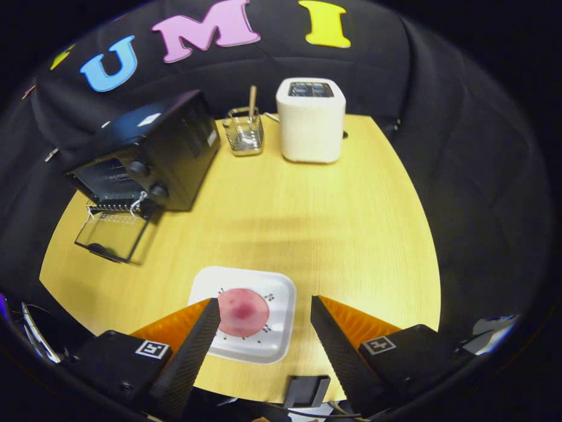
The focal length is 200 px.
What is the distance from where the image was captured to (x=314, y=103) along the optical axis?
28.5cm

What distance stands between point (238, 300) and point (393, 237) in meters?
0.270

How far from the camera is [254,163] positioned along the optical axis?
1.393 feet

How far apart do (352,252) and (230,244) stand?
0.199 metres

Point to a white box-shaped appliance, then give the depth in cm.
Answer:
(311, 123), 31.9 cm

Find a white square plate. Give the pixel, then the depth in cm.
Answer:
(277,291), 26.2 cm

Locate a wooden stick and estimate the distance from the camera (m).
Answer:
(252, 102), 0.430 m

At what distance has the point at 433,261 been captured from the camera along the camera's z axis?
0.832 ft

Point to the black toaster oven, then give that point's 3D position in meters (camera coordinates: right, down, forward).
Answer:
[157, 151], at (-0.188, -0.109, 0.251)

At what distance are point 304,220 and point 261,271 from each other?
12.0 centimetres

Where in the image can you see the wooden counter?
(297, 219)

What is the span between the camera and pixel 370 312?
231mm

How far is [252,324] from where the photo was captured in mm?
231

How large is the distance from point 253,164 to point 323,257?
26.6cm

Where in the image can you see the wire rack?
(112,206)

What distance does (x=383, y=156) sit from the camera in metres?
0.406

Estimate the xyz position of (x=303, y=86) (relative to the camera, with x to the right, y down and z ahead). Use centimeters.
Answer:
(5.6, -32.0, 36.1)

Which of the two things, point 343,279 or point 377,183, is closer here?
point 343,279

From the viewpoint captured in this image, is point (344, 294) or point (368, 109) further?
point (368, 109)

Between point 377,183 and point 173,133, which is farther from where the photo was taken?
point 377,183

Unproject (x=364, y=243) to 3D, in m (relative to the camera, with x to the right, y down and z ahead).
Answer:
(0.134, 0.058, 0.294)

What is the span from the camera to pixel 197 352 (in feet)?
0.244

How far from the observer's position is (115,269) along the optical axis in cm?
31.4
